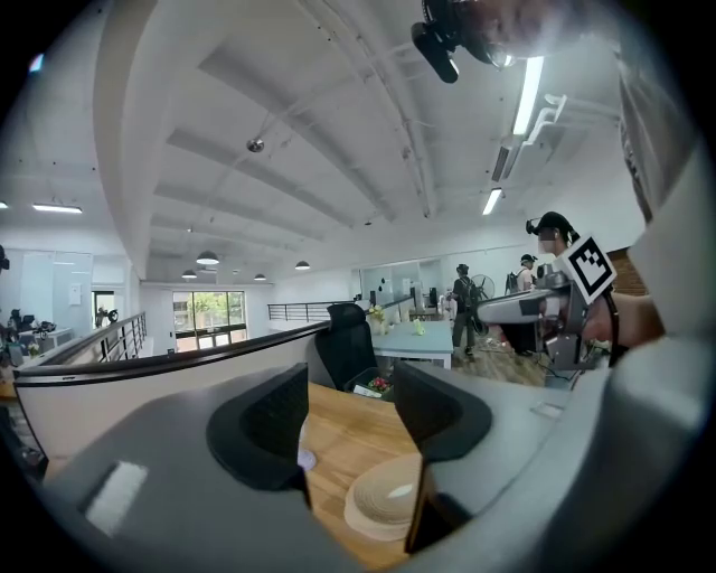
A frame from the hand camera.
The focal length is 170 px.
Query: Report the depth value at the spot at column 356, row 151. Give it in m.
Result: ~2.634 m
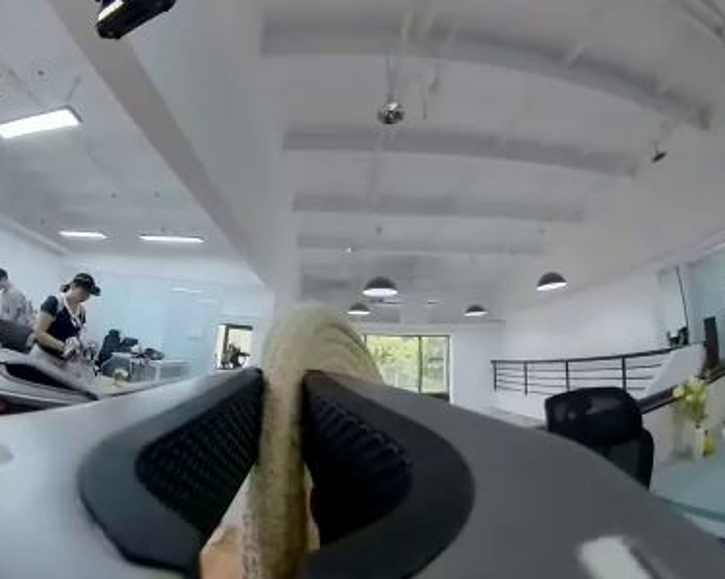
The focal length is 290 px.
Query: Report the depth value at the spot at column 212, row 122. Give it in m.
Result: ~1.360 m
